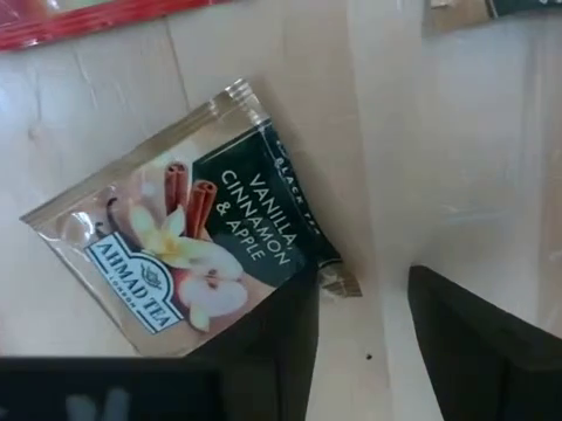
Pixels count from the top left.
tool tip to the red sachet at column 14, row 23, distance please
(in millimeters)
107 millimeters

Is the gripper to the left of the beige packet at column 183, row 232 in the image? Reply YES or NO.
NO

